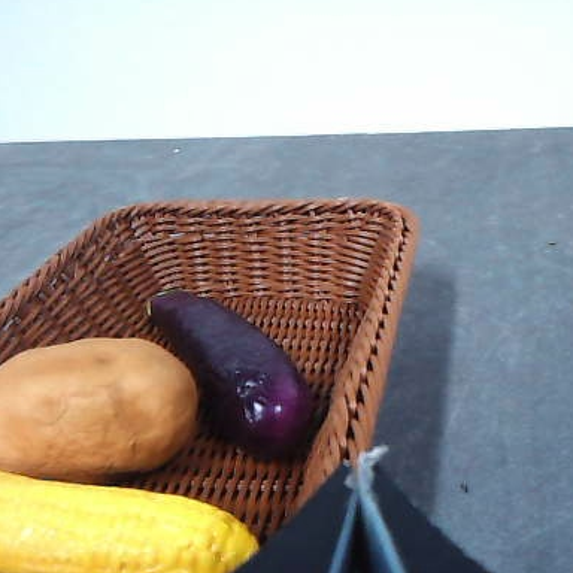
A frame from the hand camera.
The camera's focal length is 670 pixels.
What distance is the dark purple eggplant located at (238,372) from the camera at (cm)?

28.0 centimeters

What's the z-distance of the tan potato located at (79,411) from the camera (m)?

0.249 meters

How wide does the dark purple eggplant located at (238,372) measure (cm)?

3.7 centimeters

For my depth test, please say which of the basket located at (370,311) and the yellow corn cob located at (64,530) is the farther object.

The basket

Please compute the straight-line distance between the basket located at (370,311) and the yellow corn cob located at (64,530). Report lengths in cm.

15.0 centimeters

